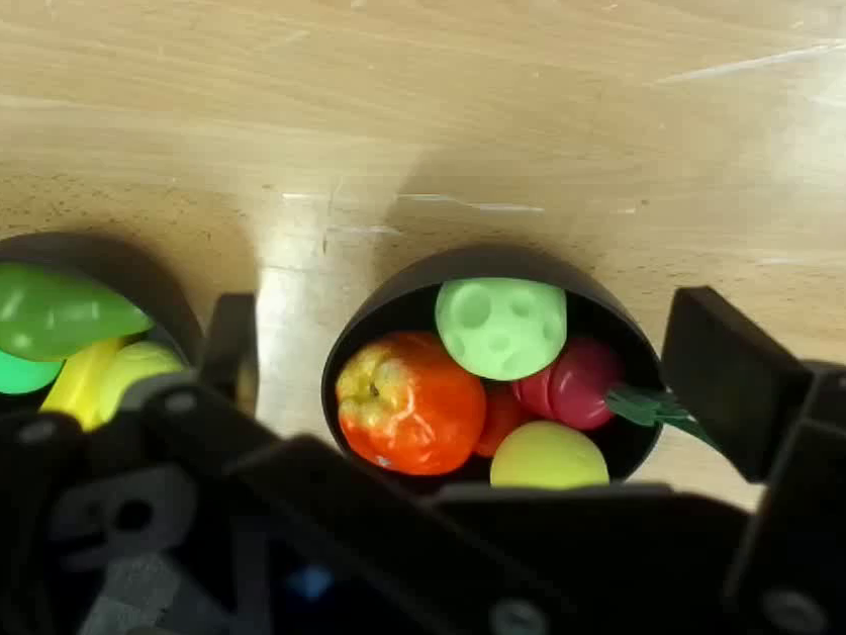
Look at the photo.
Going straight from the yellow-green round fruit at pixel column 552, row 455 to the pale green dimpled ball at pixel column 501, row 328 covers 7 cm.
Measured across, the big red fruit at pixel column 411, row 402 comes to 8 cm.
